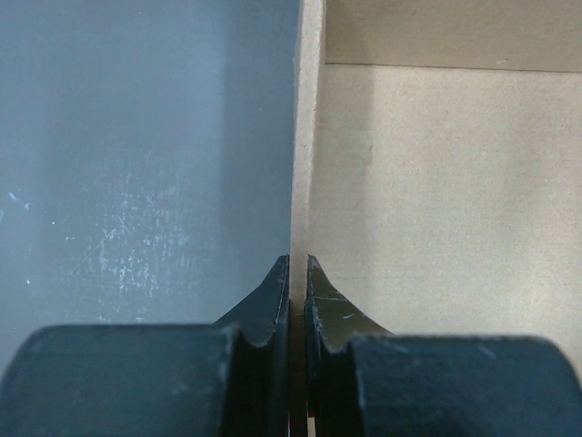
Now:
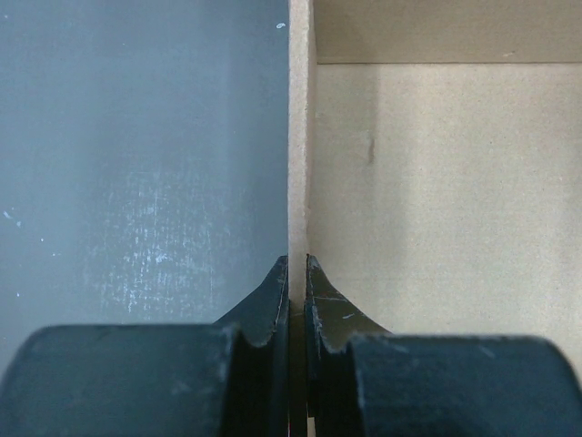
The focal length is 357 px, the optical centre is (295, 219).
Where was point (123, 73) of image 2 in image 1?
[140, 44]
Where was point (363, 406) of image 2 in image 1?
on the gripper
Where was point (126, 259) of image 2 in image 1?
[146, 242]
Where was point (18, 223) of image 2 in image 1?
[26, 206]
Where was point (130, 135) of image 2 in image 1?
[149, 111]
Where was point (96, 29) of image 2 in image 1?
out of view
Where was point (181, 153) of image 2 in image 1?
[204, 131]
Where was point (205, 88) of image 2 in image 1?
[229, 63]
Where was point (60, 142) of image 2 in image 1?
[71, 118]
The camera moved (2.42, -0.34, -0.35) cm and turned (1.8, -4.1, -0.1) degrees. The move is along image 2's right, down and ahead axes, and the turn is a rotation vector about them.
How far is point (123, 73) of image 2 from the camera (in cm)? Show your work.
In image 1: (140, 44)
Lens distortion: small
With the camera's turn undone = (140, 44) rotated by (-1.8, 4.1, 0.1) degrees = (172, 62)
Shift in x = 172 − 123 = 49 px
Pixels from centre = 172 − 295 = -123 px
Depth = (focal length × move right − pixels from centre × move ahead) / shift = (357 × 2.42 − (-123) × (-0.35)) / 49 = (863.94 − 43.05) / 49 = 820.89 / 49 = 16.8 cm
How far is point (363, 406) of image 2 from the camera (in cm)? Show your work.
In image 1: it moves with the camera, so can't triangulate
Depth ≈ 2.9 cm
